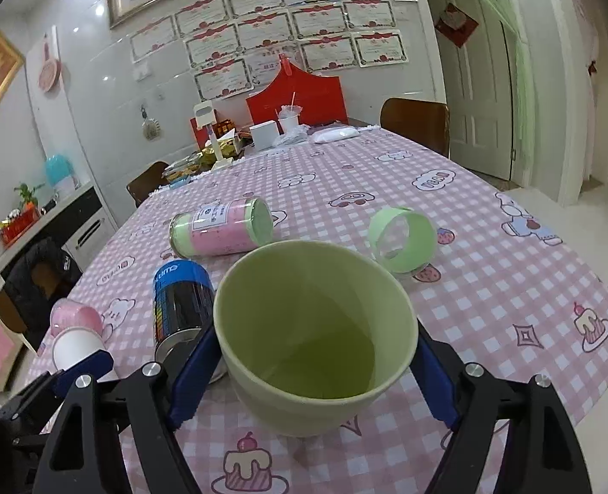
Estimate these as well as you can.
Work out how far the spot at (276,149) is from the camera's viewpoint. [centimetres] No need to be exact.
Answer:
82
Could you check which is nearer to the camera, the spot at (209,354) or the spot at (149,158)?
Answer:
spot at (209,354)
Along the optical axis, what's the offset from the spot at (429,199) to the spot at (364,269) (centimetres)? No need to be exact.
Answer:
-23
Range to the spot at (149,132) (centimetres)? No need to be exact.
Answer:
117
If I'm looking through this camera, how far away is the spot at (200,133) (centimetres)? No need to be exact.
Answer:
108
